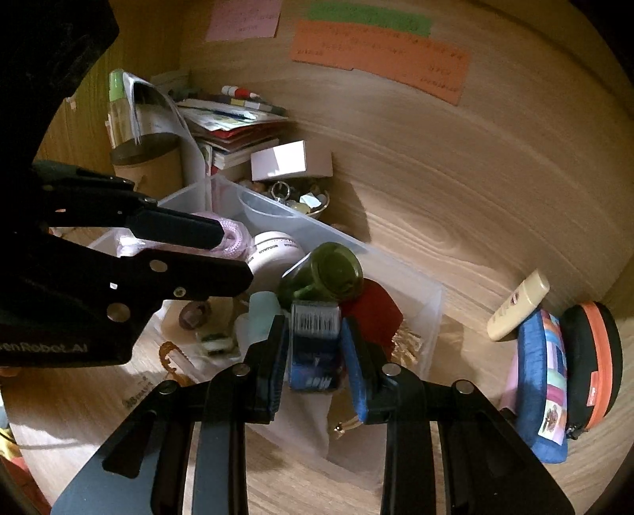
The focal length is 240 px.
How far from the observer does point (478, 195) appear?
215 mm

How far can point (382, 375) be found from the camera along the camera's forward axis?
0.248ft

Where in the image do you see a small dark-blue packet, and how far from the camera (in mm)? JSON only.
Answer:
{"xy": [315, 349], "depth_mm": 115}

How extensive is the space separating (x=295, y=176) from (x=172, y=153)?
14.5 centimetres

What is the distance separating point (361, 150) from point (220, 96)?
20.2cm

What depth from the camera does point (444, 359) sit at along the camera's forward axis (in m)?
0.214

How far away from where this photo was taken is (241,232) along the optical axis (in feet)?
0.636

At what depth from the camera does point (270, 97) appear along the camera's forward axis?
0.894ft

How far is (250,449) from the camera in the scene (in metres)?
0.134

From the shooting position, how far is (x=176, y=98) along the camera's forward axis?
0.842ft

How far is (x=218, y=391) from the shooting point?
0.217 feet

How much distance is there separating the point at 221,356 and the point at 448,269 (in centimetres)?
27.5

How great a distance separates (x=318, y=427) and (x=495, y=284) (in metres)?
0.274

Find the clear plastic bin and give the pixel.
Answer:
(432, 313)

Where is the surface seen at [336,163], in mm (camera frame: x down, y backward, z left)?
(-126, -286, -29)

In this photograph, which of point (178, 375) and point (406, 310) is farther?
point (406, 310)

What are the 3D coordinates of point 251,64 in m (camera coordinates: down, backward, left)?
(-0.281, -0.252, 0.087)

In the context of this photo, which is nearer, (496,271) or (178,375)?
(178,375)
